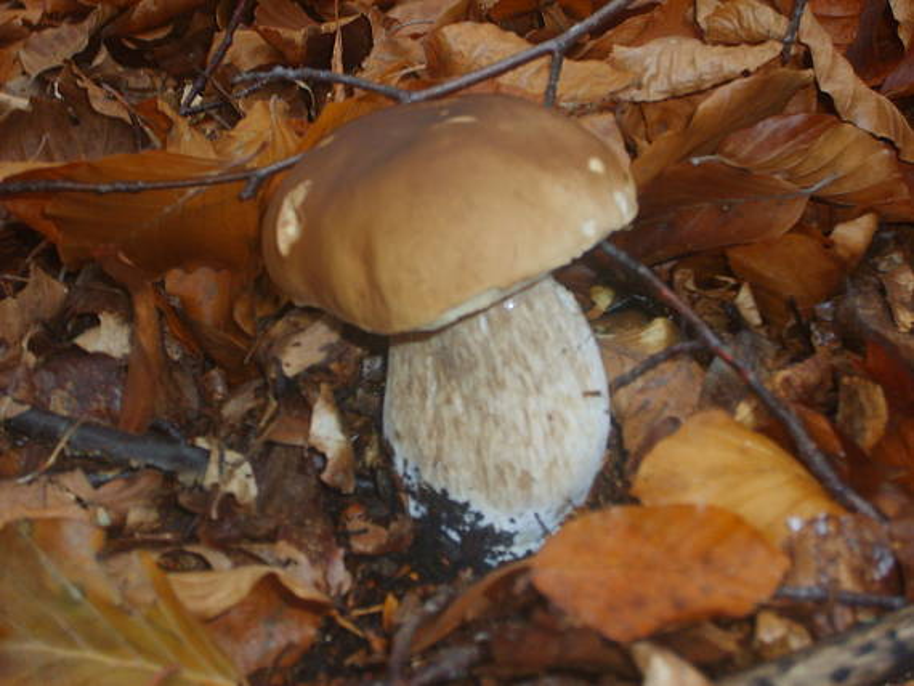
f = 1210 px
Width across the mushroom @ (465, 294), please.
8.7 cm

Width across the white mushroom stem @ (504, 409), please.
6.3 cm

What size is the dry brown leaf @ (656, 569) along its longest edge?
6.1 cm

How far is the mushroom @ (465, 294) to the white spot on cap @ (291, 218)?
5.7 cm

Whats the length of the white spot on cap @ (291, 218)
1.9 cm

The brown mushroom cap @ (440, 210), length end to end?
9.0 cm

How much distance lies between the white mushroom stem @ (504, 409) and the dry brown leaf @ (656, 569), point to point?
7.2 cm

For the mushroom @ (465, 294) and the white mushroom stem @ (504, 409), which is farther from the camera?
the white mushroom stem

